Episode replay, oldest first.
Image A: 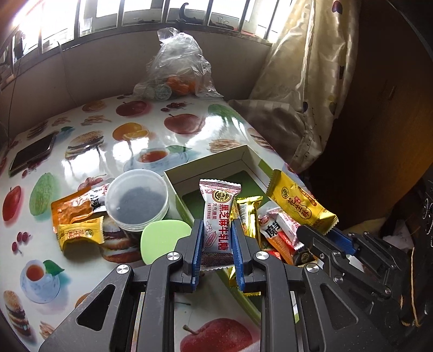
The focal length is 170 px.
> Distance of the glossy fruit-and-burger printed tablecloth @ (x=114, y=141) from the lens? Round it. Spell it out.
twenty-seven centimetres
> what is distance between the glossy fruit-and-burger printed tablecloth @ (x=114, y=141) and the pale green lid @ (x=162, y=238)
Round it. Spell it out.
twenty-four centimetres
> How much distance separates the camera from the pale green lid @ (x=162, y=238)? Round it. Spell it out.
thirteen centimetres
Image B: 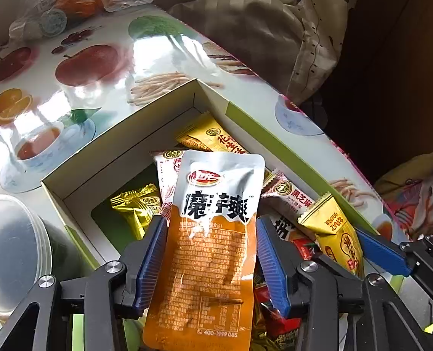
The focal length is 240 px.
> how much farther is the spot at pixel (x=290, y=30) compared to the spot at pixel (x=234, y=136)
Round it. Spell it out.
twenty-five centimetres
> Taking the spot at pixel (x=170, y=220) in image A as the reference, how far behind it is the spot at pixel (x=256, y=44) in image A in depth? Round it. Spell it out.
thirty-four centimetres
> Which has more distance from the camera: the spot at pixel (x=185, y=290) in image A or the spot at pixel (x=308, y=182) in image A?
the spot at pixel (x=308, y=182) in image A
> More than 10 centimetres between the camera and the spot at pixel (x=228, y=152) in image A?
yes
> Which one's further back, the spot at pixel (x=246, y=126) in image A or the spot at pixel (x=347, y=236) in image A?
the spot at pixel (x=246, y=126) in image A
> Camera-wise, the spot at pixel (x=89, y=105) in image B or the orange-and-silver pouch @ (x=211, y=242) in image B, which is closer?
the orange-and-silver pouch @ (x=211, y=242) in image B
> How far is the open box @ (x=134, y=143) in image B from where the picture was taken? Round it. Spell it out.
eighteen centimetres
